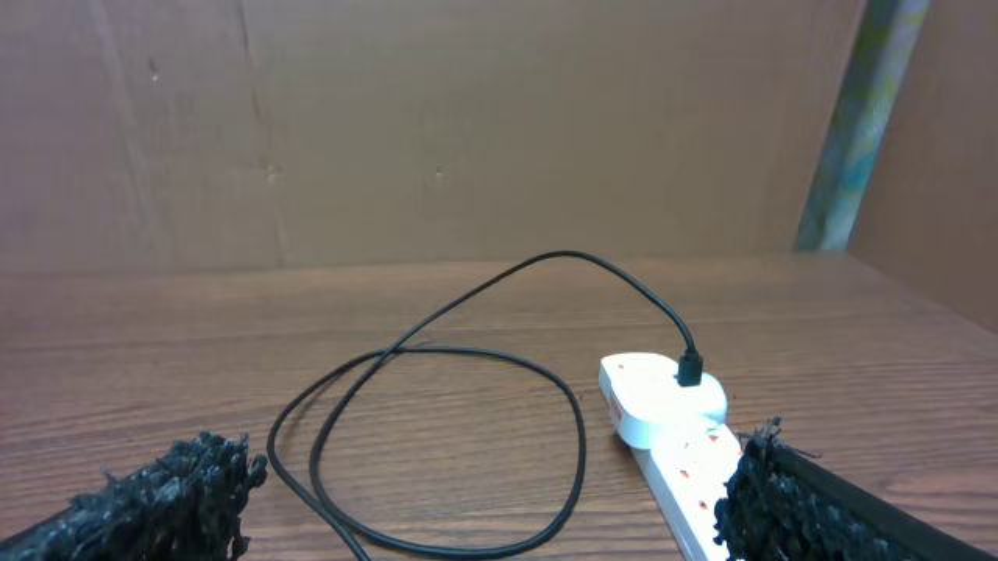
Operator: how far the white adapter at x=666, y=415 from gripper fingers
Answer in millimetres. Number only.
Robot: 241
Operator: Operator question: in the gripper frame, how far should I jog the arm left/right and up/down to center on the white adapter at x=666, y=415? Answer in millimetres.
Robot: 103 to the right; 132 down
